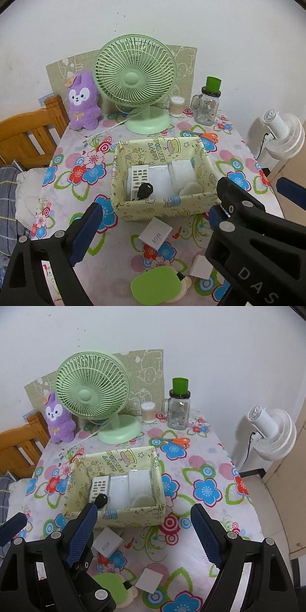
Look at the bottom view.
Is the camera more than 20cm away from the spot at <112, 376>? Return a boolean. true
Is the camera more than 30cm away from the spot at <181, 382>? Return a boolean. true
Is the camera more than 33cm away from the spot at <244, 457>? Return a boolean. true
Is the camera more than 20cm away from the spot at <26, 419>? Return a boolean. true
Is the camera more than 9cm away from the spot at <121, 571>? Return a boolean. true
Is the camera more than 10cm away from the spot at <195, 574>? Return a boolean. true
